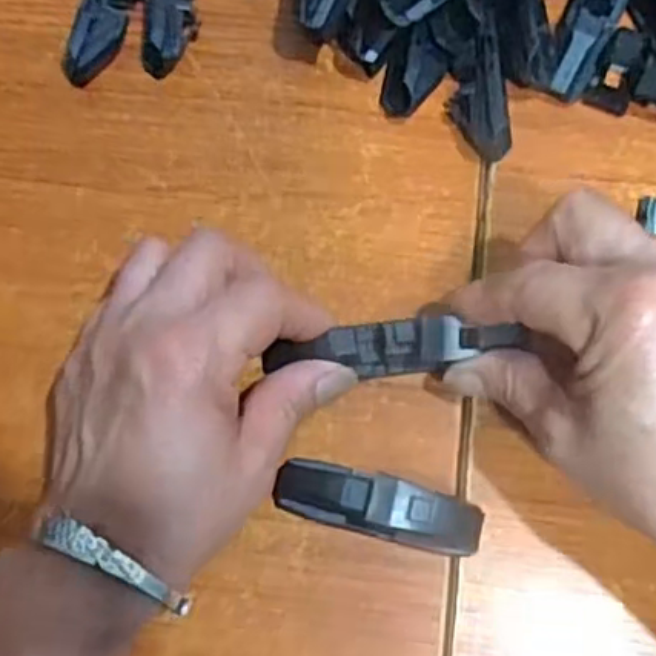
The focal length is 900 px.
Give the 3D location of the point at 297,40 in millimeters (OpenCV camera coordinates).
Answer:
(-14, -130, 409)

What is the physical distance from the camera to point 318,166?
0.39 m

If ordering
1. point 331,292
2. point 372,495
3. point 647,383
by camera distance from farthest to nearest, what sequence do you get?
point 331,292
point 372,495
point 647,383

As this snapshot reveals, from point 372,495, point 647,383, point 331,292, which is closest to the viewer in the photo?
point 647,383

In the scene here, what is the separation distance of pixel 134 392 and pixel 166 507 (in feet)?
0.12

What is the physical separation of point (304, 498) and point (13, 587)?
106 millimetres

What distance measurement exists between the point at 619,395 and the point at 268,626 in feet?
0.49

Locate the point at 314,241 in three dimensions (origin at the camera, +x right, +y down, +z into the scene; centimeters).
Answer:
(-0.6, -3.6, 37.9)

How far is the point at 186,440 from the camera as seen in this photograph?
28.9 centimetres

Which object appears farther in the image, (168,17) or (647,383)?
(168,17)

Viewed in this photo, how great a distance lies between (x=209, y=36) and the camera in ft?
1.36

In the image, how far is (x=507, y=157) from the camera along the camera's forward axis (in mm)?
387

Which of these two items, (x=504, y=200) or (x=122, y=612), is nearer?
(x=122, y=612)

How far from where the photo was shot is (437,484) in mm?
345

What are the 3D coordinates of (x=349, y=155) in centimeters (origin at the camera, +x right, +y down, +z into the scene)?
(0.9, -7.5, 39.3)

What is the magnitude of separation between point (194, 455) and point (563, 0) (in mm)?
272

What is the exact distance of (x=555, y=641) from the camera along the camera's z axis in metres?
0.32

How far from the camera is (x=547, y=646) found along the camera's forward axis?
0.32 m

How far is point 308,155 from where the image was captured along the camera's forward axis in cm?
39.4

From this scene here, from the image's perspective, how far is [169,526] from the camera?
286mm

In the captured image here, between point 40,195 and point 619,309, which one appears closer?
point 619,309

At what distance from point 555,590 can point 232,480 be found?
127mm

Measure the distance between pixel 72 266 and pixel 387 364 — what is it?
141 millimetres
